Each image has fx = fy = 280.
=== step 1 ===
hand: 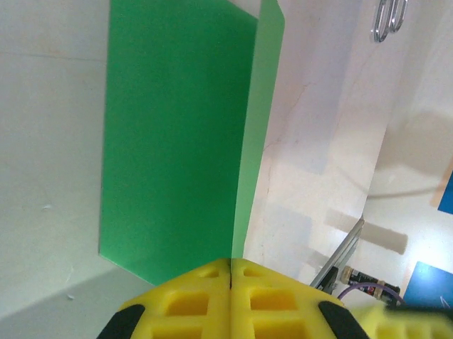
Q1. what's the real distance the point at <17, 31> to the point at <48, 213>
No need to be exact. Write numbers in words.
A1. Five centimetres

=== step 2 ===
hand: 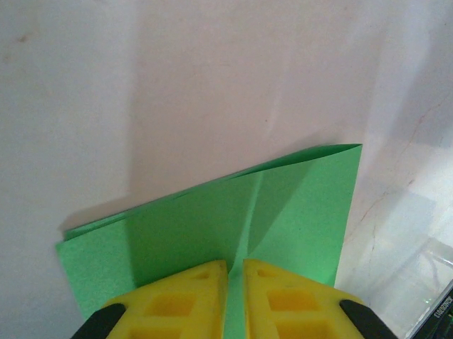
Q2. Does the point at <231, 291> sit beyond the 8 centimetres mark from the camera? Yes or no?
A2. Yes

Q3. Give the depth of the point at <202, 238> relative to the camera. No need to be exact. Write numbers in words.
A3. Eight centimetres

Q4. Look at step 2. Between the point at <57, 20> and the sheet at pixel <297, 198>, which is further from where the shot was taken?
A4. The sheet at pixel <297, 198>

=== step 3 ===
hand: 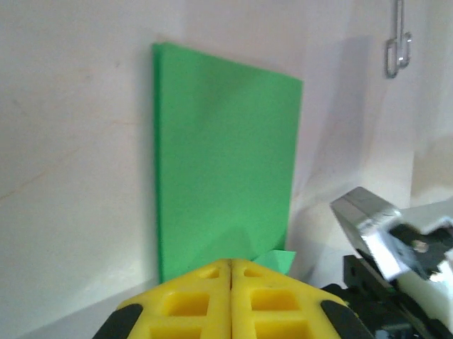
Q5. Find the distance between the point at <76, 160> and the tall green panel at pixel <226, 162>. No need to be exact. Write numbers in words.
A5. Seven centimetres

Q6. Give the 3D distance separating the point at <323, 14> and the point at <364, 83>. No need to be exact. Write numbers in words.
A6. Eleven centimetres

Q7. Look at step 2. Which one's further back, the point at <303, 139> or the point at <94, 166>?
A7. The point at <303, 139>

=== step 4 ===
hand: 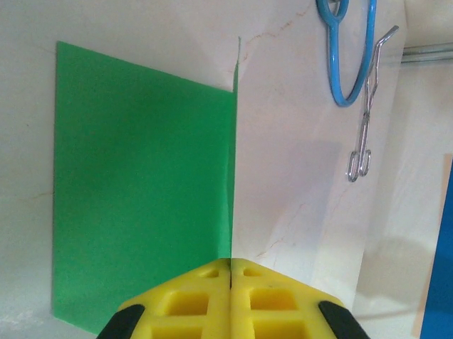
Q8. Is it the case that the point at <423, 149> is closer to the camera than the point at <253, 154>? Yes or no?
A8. No

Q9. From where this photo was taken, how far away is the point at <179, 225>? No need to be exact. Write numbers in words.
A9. Fifteen centimetres

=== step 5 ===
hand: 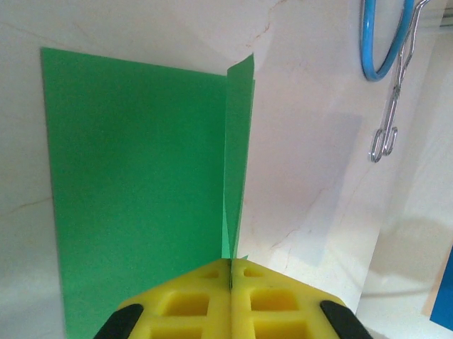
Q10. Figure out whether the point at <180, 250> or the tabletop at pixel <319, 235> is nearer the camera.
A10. The point at <180, 250>

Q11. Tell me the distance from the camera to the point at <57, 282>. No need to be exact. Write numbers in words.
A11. Nine centimetres

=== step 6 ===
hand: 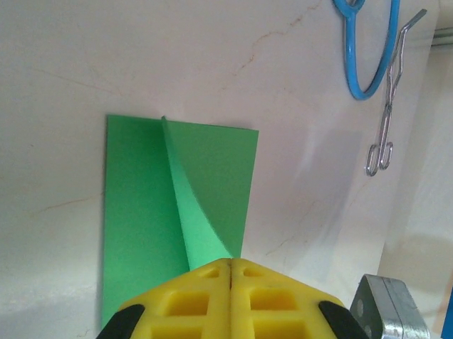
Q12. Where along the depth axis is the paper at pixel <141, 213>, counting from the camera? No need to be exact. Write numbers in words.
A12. Thirteen centimetres

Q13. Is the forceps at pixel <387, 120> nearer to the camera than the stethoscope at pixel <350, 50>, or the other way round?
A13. The stethoscope

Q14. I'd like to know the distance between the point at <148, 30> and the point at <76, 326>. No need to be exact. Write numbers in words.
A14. Thirteen centimetres

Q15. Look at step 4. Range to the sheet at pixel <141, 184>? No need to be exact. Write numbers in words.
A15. Thirteen centimetres

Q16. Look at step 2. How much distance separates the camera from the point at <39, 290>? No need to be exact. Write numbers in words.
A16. Six centimetres

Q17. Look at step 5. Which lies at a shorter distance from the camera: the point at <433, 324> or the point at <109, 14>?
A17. The point at <109, 14>

